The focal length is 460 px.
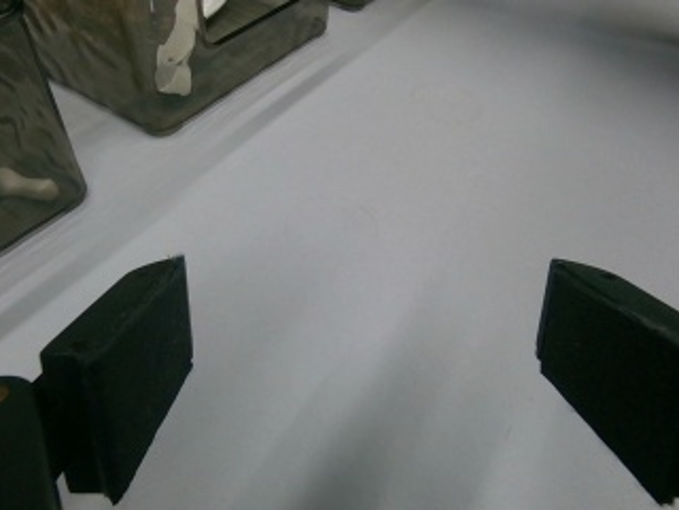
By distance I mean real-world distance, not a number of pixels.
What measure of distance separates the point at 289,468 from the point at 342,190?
0.121 metres

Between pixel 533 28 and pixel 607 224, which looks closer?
pixel 607 224

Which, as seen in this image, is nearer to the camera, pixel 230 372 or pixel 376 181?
pixel 230 372

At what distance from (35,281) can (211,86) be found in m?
0.123

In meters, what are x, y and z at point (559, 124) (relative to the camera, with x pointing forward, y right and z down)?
(0.263, 0.124, -0.074)

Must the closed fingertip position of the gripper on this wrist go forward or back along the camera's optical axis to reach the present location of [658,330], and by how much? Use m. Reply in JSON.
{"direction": "back", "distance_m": 0.046}

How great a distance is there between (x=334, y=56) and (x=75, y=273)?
0.197 meters

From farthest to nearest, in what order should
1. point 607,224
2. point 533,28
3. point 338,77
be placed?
point 533,28, point 338,77, point 607,224

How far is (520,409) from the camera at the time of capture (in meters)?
0.155

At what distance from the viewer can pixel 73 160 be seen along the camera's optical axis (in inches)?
6.97

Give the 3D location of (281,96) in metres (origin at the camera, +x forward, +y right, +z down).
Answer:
(0.251, -0.032, -0.086)

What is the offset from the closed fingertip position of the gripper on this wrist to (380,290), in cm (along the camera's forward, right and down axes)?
(6.5, 1.0, 0.6)

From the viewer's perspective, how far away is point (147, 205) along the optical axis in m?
0.192

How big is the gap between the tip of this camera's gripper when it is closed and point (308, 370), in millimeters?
54

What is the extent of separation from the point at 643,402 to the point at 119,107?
230 millimetres

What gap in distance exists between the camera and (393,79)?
0.273 m

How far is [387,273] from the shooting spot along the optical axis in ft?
0.606

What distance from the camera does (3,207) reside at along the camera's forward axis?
0.159m

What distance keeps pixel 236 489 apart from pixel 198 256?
0.087 meters

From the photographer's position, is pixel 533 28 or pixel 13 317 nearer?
pixel 13 317

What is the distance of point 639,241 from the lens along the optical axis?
21.2 cm

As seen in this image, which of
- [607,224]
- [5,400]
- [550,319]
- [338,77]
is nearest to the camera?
[5,400]

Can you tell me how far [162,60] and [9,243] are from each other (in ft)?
0.315

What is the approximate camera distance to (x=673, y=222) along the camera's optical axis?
22.3cm

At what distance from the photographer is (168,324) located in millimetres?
88

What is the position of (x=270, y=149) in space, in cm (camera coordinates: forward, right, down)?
(22.3, -3.4, -5.1)

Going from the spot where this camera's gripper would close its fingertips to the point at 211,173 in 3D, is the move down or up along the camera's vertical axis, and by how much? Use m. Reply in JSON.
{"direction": "up", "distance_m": 0.045}
